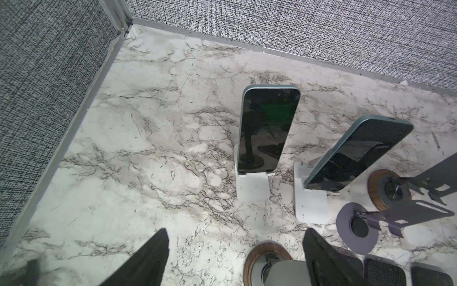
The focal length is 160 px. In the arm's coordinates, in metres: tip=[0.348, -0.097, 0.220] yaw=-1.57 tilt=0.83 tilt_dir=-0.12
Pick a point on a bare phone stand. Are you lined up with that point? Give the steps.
Bare phone stand: at (357, 222)
Going straight down, the gripper lands at: (219, 217)
Gap right in the image ≈ 0.266 m
Gap up in the image ≈ -0.011 m
Image right, in the arm's axes = (cos(yaw), sin(yaw)) = (cos(-1.57), sin(-1.57)) = (0.001, -1.000)
Image up, in the arm's axes = (-sin(yaw), cos(yaw)) = (1.000, 0.001)
Move = gap right * image right + gap up * image up = 0.266 * (0.001, -1.000) + (-0.011) * (1.000, 0.001) = (-0.011, -0.266) m
Target = tip + move = (0.348, -0.097) + (-0.011, -0.266) = (0.337, -0.363) m
Distance to move = sqrt((-0.011)^2 + (-0.266)^2) = 0.266 m
Lined up (within 0.02 m)? 0.266 >= 0.02, so no
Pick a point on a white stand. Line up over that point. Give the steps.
White stand: at (253, 186)
Going straight down, the gripper lands at: (219, 217)
Gap right in the image ≈ 0.063 m
Gap up in the image ≈ 0.052 m
Image right, in the arm's axes = (cos(yaw), sin(yaw)) = (cos(-1.57), sin(-1.57)) = (0.001, -1.000)
Image up, in the arm's axes = (-sin(yaw), cos(yaw)) = (1.000, 0.001)
Move = gap right * image right + gap up * image up = 0.063 * (0.001, -1.000) + 0.052 * (1.000, 0.001) = (0.052, -0.063) m
Target = tip + move = (0.348, -0.097) + (0.052, -0.063) = (0.400, -0.160) m
Distance to move = sqrt(0.052^2 + (-0.063)^2) = 0.082 m
Lined up before moving (within 0.02 m)? 0.082 >= 0.02, so no
